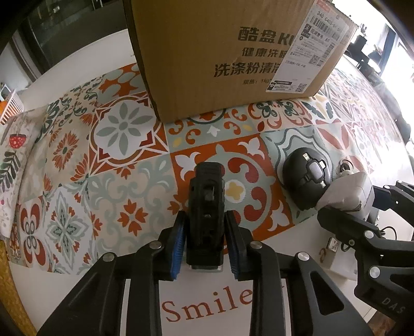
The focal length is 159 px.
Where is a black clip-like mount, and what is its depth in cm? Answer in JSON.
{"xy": [206, 204], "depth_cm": 8.7}
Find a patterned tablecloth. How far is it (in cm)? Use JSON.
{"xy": [122, 165], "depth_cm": 14.0}
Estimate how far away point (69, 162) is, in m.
0.138
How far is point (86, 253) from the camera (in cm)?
11.0
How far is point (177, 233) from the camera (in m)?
0.089
